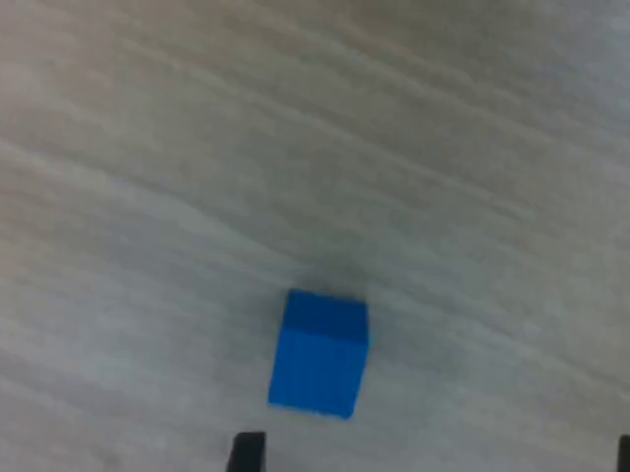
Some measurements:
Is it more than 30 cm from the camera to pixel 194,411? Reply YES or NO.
NO.
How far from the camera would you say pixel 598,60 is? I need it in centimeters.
About 16.0 cm.
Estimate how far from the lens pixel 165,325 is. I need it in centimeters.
About 19.8 cm.
